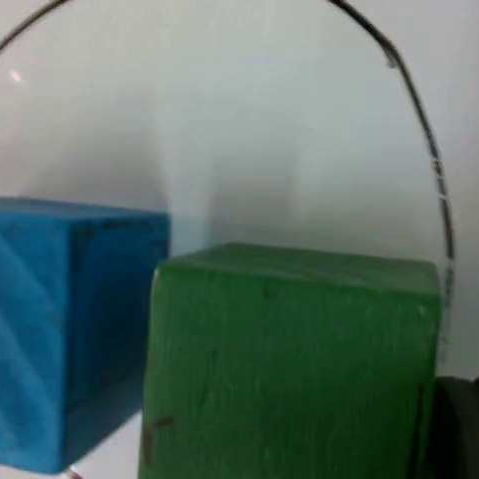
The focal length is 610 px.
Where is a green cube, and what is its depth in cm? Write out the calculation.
Location: (291, 369)
Endpoints: (149, 358), (433, 377)
Apparent size = sqrt((433 - 149)**2 + (377 - 358)**2) = 285 px
Physical size ~ 4.9 cm
Distance from the camera = focal length * physical size / apparent size = 610 * 4.9 / 285 = 10.5 cm
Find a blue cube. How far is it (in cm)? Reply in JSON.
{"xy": [34, 288], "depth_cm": 11.7}
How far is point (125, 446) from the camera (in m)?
0.17
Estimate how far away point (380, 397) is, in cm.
10.1
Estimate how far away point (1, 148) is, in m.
0.18
